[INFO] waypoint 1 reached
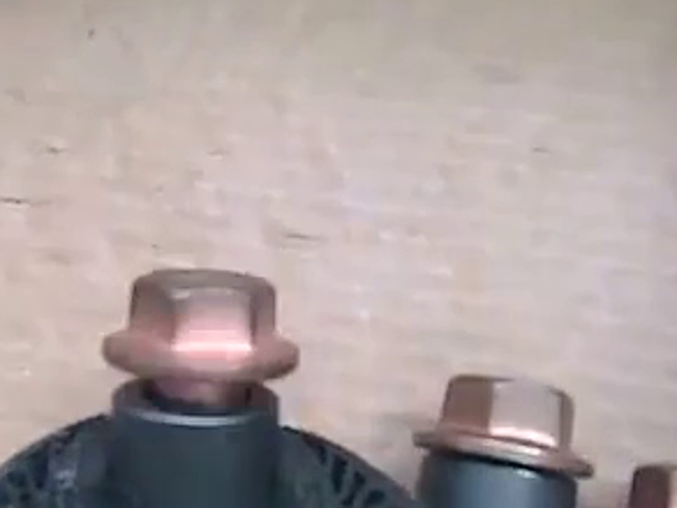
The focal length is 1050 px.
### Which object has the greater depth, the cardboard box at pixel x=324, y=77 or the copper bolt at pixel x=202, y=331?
cardboard box

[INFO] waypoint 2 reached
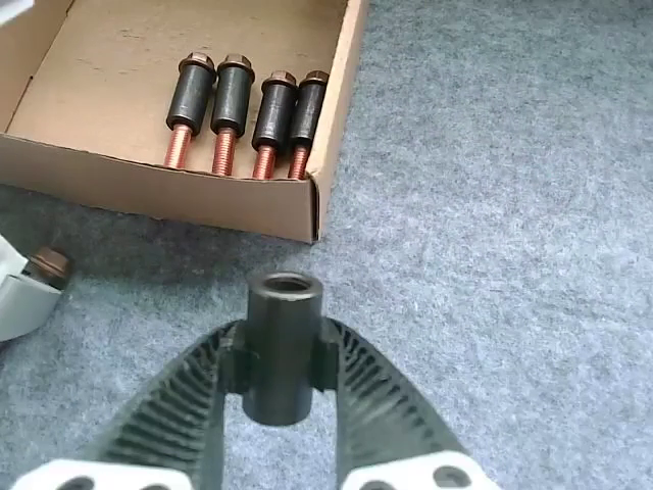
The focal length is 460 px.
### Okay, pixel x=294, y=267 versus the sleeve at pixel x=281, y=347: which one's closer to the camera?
sleeve at pixel x=281, y=347

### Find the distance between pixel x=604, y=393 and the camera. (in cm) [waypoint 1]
14

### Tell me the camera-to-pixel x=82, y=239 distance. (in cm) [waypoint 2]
23

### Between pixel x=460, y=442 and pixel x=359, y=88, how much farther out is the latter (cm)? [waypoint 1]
3

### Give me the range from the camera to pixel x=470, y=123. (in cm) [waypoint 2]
25

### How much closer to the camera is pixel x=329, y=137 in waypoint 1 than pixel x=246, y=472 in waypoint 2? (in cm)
4

